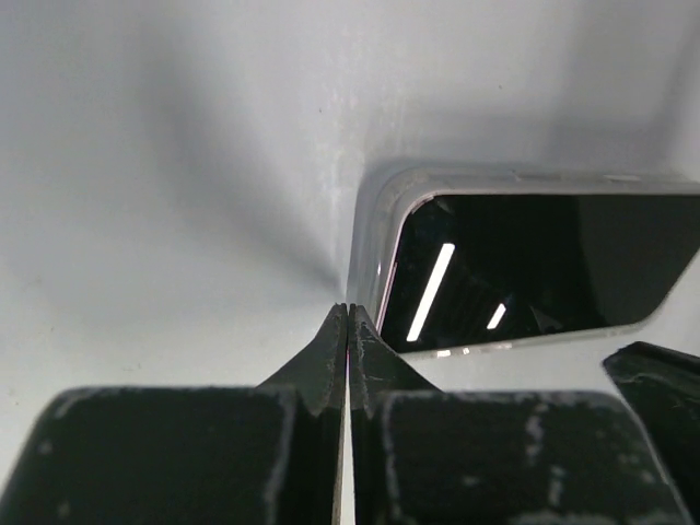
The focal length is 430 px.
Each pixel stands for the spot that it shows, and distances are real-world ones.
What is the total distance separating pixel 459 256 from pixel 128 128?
0.111 m

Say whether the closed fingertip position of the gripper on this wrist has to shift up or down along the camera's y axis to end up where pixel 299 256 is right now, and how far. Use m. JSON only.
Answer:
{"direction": "up", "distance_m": 0.020}

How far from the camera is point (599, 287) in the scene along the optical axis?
0.591 feet

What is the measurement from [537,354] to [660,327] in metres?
0.074

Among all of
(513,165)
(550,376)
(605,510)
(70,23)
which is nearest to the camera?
(605,510)

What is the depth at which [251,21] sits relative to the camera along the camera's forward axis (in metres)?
0.111

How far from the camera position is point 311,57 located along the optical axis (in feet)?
0.390

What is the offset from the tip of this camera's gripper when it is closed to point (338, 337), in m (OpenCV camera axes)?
(-0.002, 0.002, -0.039)

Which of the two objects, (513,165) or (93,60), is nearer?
(93,60)

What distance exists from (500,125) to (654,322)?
0.488 feet

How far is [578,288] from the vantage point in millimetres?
176

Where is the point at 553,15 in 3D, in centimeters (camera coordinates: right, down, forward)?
(6.4, -7.8, 13.2)

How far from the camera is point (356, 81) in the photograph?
125 mm

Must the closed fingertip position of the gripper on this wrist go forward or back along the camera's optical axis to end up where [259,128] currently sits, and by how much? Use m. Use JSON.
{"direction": "back", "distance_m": 0.026}

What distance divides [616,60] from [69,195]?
0.179 metres

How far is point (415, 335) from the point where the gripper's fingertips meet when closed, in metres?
0.032

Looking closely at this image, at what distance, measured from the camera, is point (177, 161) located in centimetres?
12.1

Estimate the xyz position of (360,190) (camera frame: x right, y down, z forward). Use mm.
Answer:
(3, -24, 140)

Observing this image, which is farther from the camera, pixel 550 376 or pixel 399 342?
pixel 550 376

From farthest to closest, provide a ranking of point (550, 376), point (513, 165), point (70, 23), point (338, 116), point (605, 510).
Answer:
point (550, 376) → point (513, 165) → point (338, 116) → point (70, 23) → point (605, 510)

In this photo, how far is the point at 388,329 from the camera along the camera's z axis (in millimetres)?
159

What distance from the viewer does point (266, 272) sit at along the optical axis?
14.4 centimetres

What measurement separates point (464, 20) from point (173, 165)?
0.315 feet

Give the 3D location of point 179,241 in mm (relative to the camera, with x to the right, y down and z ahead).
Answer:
(-53, -6, 132)

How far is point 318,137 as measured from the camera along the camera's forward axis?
12.9cm

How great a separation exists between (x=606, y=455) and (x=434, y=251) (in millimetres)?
118

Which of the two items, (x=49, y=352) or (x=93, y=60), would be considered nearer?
(x=93, y=60)
